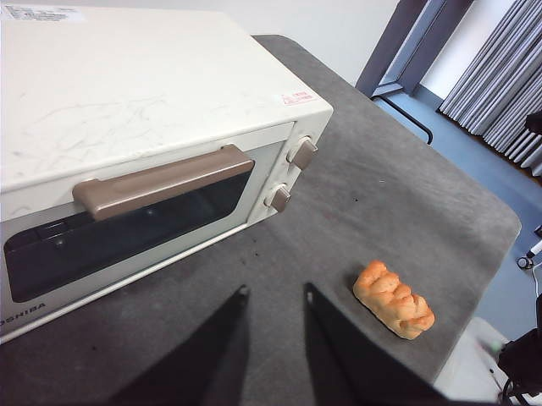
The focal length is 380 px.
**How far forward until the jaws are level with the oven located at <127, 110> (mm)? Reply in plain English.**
The axial distance from the jaws to the oven located at <127, 110> is 188 mm.

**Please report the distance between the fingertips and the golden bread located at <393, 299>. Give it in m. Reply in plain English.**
The distance separating the golden bread located at <393, 299> from the fingertips is 0.400 m.

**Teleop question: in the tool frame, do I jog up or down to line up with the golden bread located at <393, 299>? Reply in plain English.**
For pointing at the golden bread located at <393, 299>, the required vertical shift in the gripper's own frame is down.

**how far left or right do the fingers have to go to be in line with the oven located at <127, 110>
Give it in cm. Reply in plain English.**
The lateral move that lines the hand up with the oven located at <127, 110> is 11.3 cm left.

